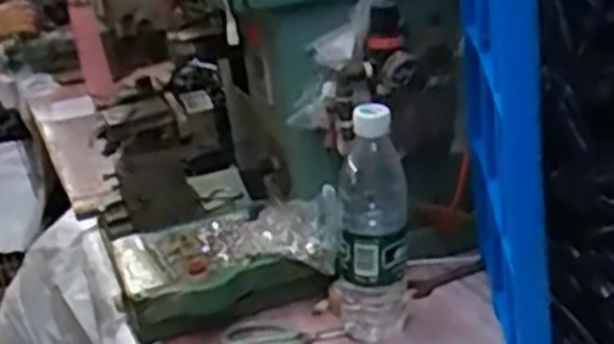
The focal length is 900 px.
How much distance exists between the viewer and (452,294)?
94.7 cm

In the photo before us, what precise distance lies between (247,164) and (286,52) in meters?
0.158

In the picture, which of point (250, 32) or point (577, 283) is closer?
point (577, 283)

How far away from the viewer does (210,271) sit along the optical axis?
0.878m

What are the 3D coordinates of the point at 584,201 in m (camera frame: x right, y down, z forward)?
(0.201, 0.021, 0.644)

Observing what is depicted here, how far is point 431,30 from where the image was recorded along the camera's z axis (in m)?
0.897

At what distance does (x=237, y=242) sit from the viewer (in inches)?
37.90

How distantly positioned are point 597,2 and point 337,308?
42.7cm

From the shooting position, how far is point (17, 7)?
182.1cm

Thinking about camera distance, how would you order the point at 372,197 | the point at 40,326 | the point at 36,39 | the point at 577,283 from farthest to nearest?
the point at 36,39 > the point at 40,326 > the point at 372,197 > the point at 577,283

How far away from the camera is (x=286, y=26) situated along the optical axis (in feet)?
2.965

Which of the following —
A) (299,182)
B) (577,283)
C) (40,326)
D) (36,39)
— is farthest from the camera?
(36,39)

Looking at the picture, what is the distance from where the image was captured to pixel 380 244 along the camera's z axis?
2.712 ft

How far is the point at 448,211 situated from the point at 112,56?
405 millimetres

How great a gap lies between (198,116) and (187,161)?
0.195 meters

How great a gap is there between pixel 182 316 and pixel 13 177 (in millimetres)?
1318

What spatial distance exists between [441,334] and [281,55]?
1.060 feet

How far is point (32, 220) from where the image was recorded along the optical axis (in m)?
2.167

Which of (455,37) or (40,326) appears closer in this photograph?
(455,37)

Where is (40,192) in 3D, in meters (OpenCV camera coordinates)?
(-0.609, 0.050, 2.132)

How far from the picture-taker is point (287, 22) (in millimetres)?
901

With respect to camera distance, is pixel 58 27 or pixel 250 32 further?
pixel 58 27

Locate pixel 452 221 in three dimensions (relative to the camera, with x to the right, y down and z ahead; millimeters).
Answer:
(159, 54, 980)
